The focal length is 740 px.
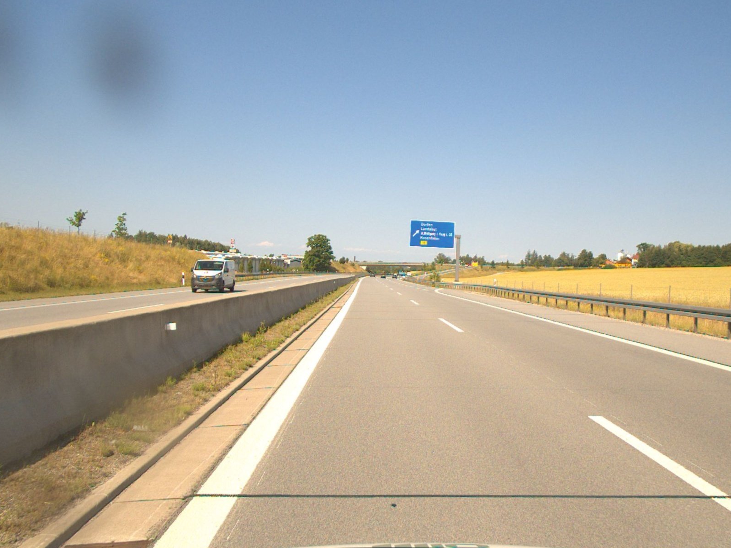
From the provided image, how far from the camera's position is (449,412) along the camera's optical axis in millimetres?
8181

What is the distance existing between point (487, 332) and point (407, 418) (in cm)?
1193

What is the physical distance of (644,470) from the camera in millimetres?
5734

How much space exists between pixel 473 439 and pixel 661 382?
4926 mm

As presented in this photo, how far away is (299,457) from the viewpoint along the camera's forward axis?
614 centimetres

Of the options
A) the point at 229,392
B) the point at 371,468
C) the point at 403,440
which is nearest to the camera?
the point at 371,468

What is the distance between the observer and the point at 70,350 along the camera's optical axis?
706cm

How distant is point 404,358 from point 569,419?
18.8 ft

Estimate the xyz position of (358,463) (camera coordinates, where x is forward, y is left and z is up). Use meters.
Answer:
(6.06, 0.05, -1.48)

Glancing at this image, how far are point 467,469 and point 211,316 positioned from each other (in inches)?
321

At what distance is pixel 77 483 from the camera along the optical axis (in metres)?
5.20

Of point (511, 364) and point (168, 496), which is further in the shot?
point (511, 364)

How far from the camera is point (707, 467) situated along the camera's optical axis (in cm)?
590

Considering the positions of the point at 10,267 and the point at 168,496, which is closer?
the point at 168,496

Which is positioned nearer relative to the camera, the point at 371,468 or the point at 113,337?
the point at 371,468

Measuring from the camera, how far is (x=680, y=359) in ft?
44.9

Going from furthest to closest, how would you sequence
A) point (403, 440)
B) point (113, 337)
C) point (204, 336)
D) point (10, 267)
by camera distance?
point (10, 267) → point (204, 336) → point (113, 337) → point (403, 440)

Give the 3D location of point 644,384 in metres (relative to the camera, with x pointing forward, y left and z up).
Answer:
(10.35, -3.97, -1.50)

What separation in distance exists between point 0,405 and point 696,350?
1358cm

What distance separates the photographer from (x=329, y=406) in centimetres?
855

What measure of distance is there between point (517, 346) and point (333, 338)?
14.2ft

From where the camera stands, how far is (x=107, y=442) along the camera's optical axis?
647 cm

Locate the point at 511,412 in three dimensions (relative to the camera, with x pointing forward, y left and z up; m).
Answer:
(8.22, -1.64, -1.47)
